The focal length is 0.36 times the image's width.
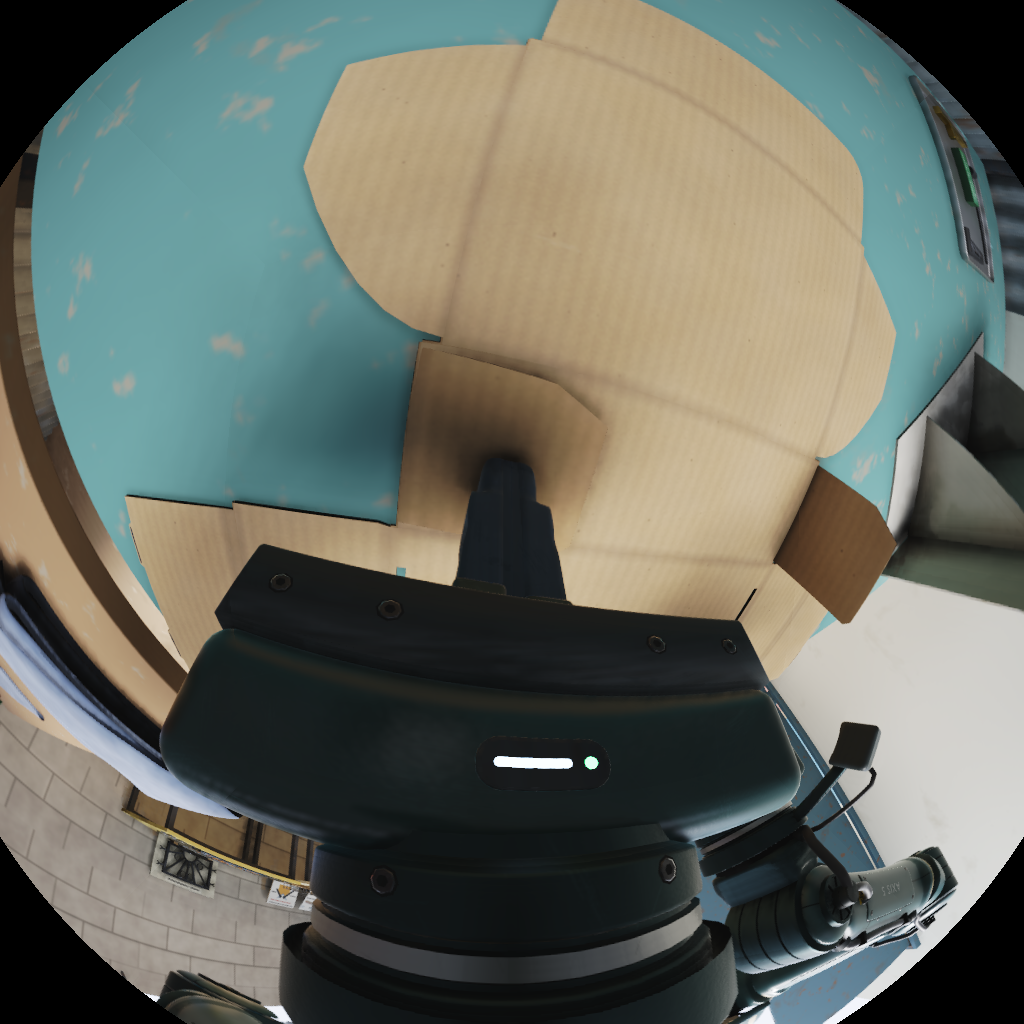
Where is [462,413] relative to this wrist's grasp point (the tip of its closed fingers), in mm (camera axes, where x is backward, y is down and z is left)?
(12, -26, 17)

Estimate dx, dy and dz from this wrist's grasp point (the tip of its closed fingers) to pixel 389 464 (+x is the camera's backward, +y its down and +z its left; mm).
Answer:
(1, -8, 50)

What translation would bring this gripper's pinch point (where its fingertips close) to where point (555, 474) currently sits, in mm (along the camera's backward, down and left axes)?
(0, -3, -21)

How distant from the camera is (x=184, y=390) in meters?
0.115

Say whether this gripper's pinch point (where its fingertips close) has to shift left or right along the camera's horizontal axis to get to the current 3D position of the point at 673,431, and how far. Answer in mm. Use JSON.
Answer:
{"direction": "right", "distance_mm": 80}

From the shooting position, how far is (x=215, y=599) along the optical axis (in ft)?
0.540

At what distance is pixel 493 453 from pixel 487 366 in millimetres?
35

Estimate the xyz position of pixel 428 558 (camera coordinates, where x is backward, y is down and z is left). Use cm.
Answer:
(-17.3, 2.2, 4.0)

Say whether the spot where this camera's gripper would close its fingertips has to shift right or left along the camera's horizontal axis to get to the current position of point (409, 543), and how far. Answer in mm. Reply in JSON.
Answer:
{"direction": "left", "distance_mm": 45}

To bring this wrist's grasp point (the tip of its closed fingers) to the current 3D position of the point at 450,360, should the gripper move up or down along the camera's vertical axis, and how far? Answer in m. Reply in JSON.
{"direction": "up", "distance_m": 0.045}

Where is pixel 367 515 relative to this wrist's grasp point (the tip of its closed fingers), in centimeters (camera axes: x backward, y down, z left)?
(-0.8, 1.4, 6.4)

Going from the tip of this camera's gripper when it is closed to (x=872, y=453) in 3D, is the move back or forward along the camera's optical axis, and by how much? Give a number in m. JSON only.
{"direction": "forward", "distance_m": 0.046}

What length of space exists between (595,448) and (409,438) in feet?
0.253

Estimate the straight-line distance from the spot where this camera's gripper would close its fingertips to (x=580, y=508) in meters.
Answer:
0.036

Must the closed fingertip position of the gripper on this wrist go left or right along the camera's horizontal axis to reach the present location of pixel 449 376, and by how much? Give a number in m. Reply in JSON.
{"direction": "left", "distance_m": 0.021}

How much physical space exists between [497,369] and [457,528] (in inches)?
2.82

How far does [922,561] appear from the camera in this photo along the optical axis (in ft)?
0.736

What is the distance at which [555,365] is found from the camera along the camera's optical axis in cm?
14.0

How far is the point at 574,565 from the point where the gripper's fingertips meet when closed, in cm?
6.5

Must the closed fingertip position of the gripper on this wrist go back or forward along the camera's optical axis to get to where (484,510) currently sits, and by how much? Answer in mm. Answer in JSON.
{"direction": "back", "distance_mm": 41}
